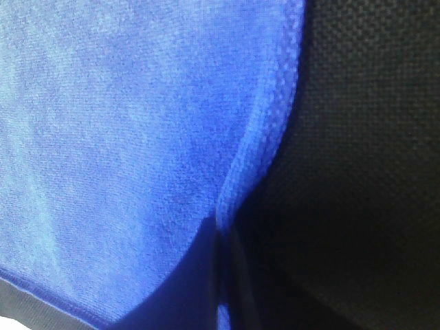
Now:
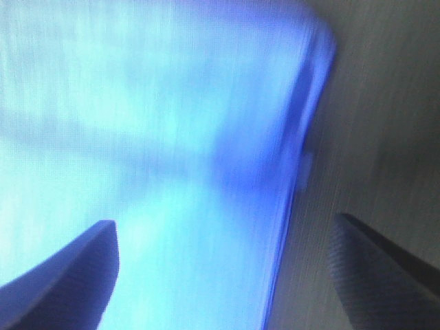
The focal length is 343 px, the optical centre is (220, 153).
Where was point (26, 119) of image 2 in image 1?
out of view
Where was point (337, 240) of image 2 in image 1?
on the gripper
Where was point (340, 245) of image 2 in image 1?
on the gripper
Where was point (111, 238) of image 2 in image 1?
on the gripper
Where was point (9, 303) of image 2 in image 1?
on the gripper
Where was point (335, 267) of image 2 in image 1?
on the gripper
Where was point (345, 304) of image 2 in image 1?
on the gripper
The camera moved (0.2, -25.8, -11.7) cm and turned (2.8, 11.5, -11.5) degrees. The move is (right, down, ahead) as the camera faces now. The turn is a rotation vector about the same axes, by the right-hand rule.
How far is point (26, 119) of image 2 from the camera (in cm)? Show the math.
Match in image 1: out of view, so can't triangulate
Estimated depth ≈ 20.6 cm
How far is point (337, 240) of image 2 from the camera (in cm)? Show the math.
Match in image 1: it moves with the camera, so can't triangulate
Estimated depth ≈ 11.2 cm
